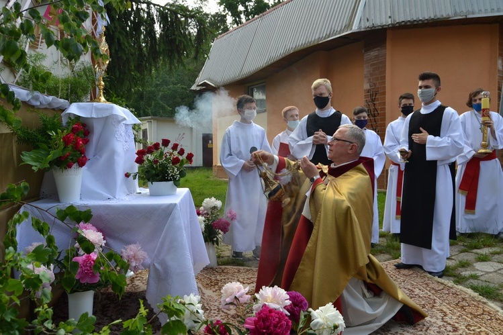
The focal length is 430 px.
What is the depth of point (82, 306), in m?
3.029
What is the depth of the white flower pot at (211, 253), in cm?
543.8
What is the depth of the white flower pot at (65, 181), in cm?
324.7
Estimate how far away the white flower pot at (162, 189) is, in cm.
382.8
